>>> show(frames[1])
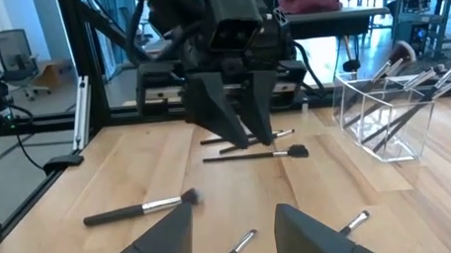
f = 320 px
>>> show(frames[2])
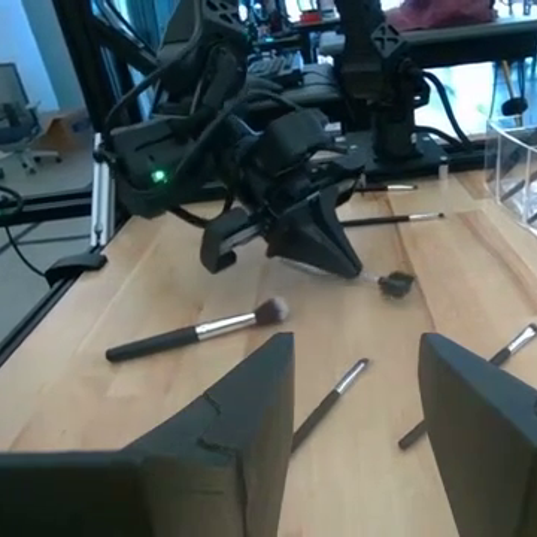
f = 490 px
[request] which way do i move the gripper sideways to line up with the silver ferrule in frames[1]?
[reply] left
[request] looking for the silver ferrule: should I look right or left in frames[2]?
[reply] right
